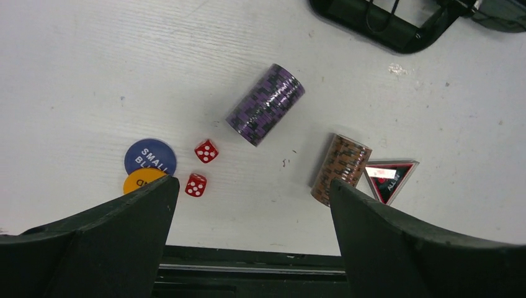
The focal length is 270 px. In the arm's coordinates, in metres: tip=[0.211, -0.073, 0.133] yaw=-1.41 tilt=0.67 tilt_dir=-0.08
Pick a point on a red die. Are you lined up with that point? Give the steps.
Red die: at (207, 152)
Spot straight below the gripper: (234, 140)
Error right in the picture ~ -0.027 m
Error up in the picture ~ -0.008 m
Picture right, in the arm's axes = (cos(yaw), sin(yaw)) = (cos(-1.41), sin(-1.41)) = (0.160, -0.987)
Picture up, in the arm's axes = (-sin(yaw), cos(yaw)) = (0.987, 0.160)
Move = error right * picture right + error up * picture up = -0.027 * (0.160, -0.987) + (-0.008) * (0.987, 0.160) = (-0.012, 0.025) m
Goal = tip + move = (0.211, -0.073) + (-0.012, 0.025) = (0.199, -0.048) m
Distance to move = sqrt((-0.012)**2 + 0.025**2) = 0.028 m
Lined up (within 0.02 m)? 0.028 >= 0.02, so no
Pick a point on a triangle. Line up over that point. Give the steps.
Triangle: at (386, 187)
Spot straight below the gripper: (234, 140)
Error right in the picture ~ 0.171 m
Error up in the picture ~ -0.058 m
Picture right, in the arm's axes = (cos(yaw), sin(yaw)) = (cos(-1.41), sin(-1.41)) = (0.160, -0.987)
Picture up, in the arm's axes = (-sin(yaw), cos(yaw)) = (0.987, 0.160)
Move = error right * picture right + error up * picture up = 0.171 * (0.160, -0.987) + (-0.058) * (0.987, 0.160) = (-0.030, -0.178) m
Goal = tip + move = (0.211, -0.073) + (-0.030, -0.178) = (0.181, -0.251) m
Distance to move = sqrt((-0.030)**2 + (-0.178)**2) = 0.181 m
Lined up before the move (within 0.02 m)? 0.181 >= 0.02, so no
